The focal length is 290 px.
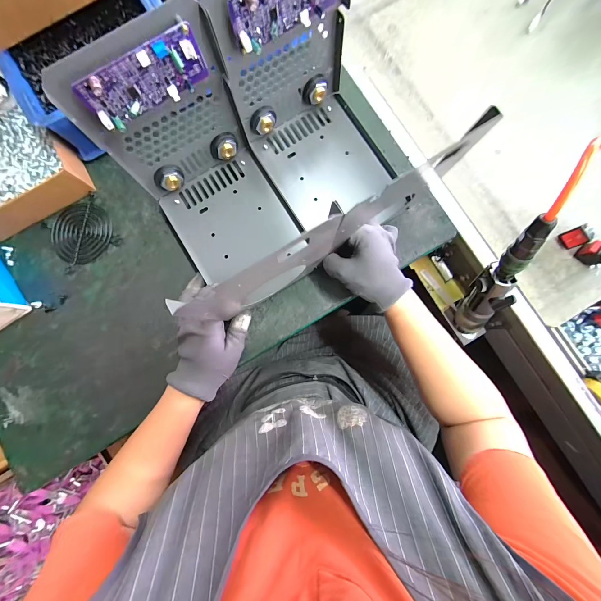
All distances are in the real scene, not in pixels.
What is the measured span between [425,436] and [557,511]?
23.5 cm

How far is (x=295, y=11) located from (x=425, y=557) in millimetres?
474

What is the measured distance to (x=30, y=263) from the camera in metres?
0.417

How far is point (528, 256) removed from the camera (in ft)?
1.016

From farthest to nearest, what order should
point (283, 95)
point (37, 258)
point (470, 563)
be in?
point (37, 258), point (283, 95), point (470, 563)

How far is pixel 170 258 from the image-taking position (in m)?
0.412

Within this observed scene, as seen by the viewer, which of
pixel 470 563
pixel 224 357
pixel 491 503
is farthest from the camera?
pixel 224 357

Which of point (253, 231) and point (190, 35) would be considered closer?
point (190, 35)

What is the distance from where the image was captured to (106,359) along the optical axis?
0.398m

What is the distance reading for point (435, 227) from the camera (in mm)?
408

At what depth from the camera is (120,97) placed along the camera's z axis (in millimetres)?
260

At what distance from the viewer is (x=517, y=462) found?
0.272 m

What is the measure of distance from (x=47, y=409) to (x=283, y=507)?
14.38 inches

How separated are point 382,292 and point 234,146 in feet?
0.915

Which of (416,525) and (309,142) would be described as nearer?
(416,525)

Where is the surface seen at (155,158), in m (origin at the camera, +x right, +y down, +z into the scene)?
(-0.180, -0.176, 0.355)

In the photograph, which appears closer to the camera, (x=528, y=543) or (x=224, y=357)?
(x=528, y=543)

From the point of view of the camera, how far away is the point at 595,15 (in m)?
0.451

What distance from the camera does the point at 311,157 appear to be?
415 mm

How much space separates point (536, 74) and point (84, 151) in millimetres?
680

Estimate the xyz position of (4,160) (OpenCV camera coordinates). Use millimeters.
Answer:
(-423, -201, 408)

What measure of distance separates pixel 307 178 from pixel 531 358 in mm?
419

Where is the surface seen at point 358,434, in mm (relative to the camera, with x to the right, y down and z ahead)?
(62, 143, 304)
